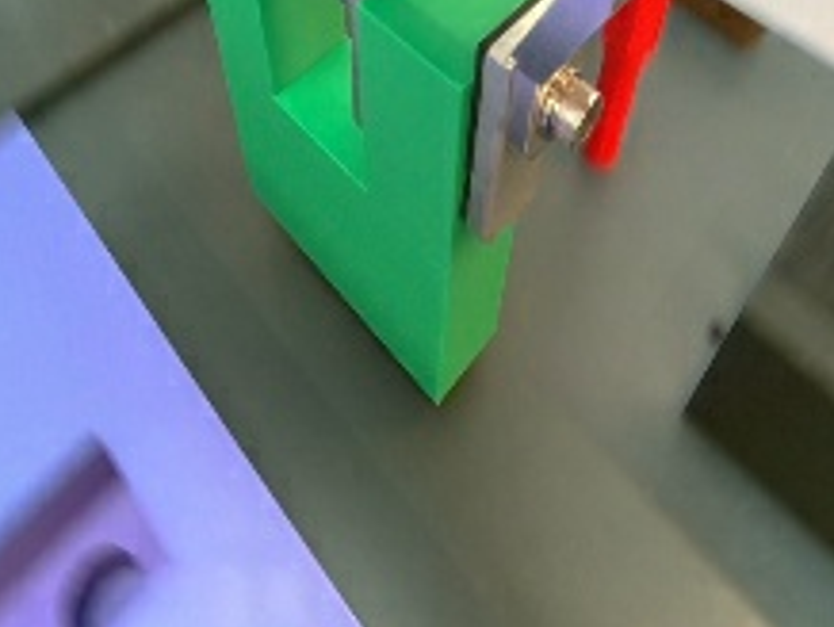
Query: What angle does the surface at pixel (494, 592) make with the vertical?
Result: Approx. 90°.
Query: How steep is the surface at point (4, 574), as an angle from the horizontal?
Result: Approx. 90°.
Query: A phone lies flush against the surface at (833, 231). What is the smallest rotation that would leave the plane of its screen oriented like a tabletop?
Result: Approx. 53°.
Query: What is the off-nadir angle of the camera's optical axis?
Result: Approx. 33°.
